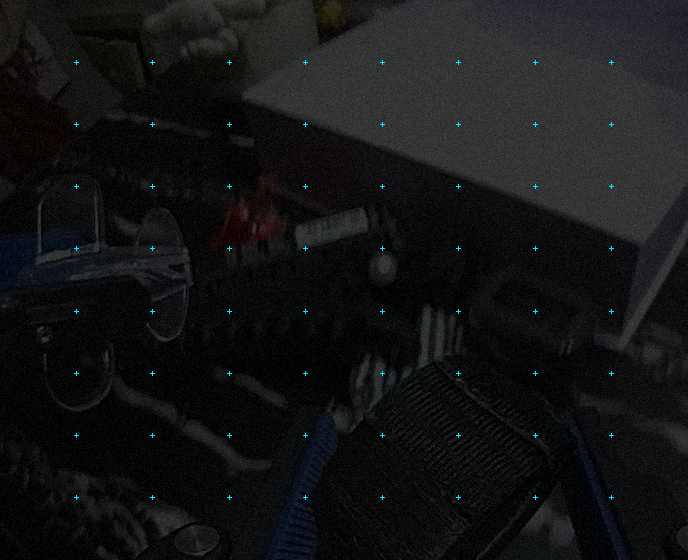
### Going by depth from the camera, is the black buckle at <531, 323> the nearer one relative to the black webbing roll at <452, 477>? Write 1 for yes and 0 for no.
0

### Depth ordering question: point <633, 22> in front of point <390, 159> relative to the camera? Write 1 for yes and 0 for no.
0

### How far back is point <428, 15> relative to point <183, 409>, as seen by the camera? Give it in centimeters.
14.5 centimeters

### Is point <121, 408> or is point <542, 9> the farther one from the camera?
Point <542, 9>

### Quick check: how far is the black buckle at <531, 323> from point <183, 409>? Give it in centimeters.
14.9 centimeters

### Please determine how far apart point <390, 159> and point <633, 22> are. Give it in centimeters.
22.1 centimeters

